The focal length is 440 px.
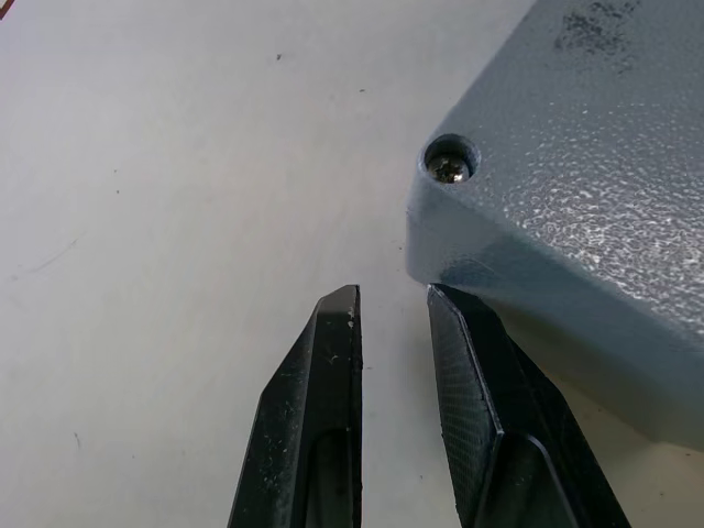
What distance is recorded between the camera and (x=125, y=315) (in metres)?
0.118

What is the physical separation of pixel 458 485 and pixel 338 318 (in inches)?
1.38

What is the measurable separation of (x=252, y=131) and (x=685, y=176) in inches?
4.28

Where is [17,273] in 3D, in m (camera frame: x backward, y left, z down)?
(-0.125, 0.098, 0.003)

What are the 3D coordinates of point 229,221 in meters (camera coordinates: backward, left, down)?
(-0.124, 0.035, -0.012)

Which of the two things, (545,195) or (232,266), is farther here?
(232,266)

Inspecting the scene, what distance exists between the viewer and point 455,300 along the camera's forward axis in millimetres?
84

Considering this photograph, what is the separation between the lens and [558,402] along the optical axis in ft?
0.213

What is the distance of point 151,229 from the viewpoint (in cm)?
12.5

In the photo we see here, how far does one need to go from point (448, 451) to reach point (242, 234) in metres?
0.078

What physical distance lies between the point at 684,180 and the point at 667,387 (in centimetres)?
3.3

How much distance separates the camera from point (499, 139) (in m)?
0.069

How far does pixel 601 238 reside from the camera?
62mm

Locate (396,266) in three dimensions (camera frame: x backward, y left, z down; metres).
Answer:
(-0.113, -0.011, 0.001)

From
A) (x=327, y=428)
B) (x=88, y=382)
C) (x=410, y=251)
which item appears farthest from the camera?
(x=88, y=382)

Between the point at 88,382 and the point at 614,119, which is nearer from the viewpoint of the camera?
the point at 614,119

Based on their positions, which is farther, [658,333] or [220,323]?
[220,323]

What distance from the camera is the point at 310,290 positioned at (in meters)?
0.115

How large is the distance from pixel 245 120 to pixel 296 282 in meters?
0.055

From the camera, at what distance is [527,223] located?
0.064 metres

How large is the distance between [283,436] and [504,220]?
0.045 m

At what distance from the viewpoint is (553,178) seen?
0.216 ft

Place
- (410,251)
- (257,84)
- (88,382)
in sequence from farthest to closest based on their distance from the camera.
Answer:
(257,84) → (88,382) → (410,251)
